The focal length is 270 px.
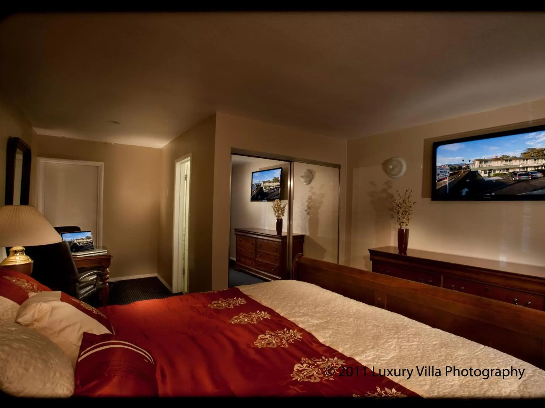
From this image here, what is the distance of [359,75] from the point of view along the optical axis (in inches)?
81.9

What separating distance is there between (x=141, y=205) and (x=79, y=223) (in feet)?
3.12

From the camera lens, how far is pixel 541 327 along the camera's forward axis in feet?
3.85

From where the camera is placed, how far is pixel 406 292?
1.72 m

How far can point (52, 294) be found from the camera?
1295 mm

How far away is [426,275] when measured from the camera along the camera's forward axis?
2.61 meters

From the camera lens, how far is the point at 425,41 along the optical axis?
63.1 inches

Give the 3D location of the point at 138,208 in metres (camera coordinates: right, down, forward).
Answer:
(-2.42, 0.08, 4.94)

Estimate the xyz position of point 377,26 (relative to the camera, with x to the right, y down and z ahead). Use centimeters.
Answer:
(60, -101, 149)

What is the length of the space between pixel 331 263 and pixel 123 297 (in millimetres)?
3261

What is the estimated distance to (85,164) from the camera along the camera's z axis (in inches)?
178

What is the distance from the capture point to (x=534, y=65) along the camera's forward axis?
181 centimetres

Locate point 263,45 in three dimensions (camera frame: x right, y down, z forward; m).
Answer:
(-0.05, -1.03, 1.72)

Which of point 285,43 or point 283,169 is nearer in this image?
point 285,43

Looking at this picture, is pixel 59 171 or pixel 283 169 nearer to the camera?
pixel 283 169

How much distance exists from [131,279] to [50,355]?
177 inches

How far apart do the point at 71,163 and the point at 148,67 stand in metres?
3.31

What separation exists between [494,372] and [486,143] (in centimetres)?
245

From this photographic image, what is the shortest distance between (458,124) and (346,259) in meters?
2.37

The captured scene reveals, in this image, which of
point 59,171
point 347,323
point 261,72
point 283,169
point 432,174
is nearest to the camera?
point 347,323

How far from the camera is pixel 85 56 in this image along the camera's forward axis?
1947mm

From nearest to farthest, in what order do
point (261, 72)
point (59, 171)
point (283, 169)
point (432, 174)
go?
point (261, 72) → point (432, 174) → point (283, 169) → point (59, 171)

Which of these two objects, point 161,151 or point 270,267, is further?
point 161,151
